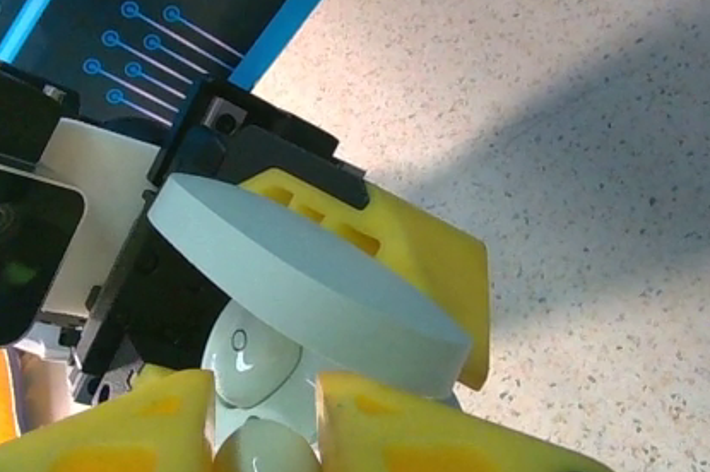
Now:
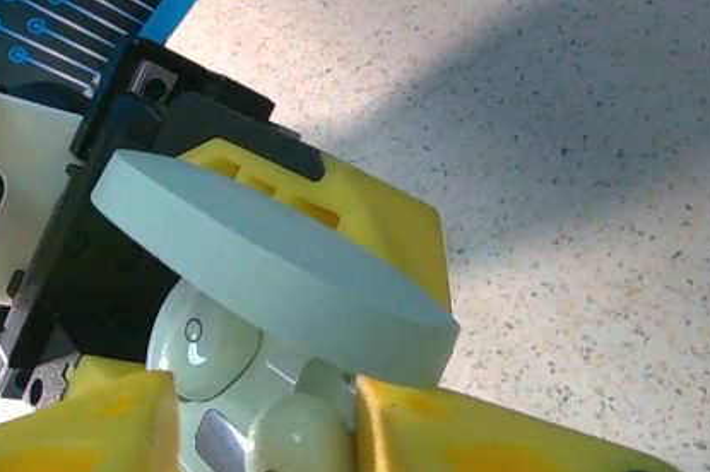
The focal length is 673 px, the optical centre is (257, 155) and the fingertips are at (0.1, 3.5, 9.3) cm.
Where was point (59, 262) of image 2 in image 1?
[130, 278]
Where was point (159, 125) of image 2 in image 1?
[224, 155]
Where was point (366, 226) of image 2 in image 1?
[405, 254]
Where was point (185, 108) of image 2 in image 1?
[248, 141]
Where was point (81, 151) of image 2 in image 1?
[156, 178]
